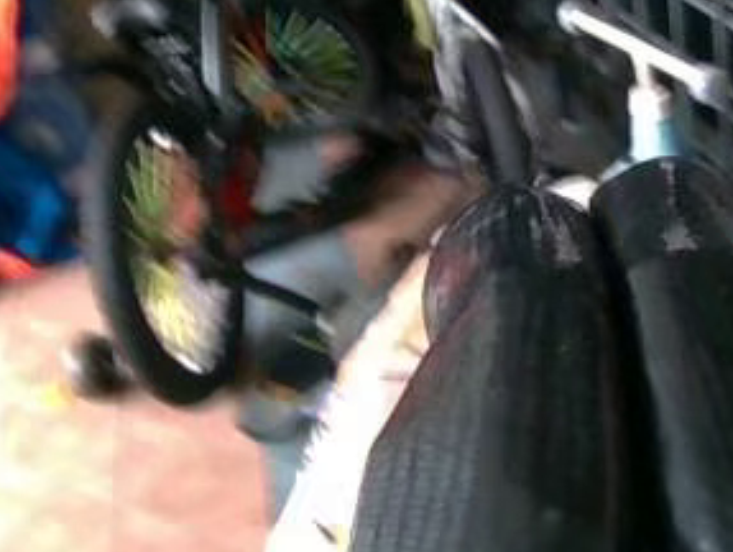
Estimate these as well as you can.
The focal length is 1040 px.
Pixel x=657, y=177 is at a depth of nine centimetres.
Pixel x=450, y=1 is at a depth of one hundred fifty-five centimetres.
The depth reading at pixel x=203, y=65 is one hundred fifty-one centimetres.
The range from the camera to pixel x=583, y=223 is eight centimetres.
